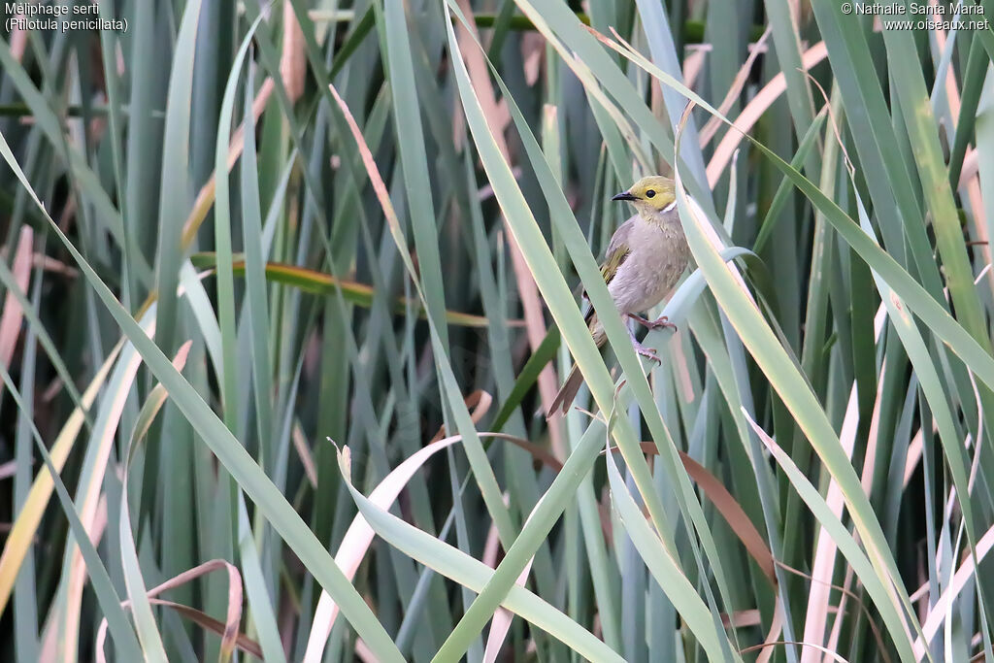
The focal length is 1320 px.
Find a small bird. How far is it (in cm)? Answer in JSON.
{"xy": [637, 266], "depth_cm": 73.0}
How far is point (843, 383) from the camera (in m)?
0.610
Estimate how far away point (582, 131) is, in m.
0.697
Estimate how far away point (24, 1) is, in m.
0.735
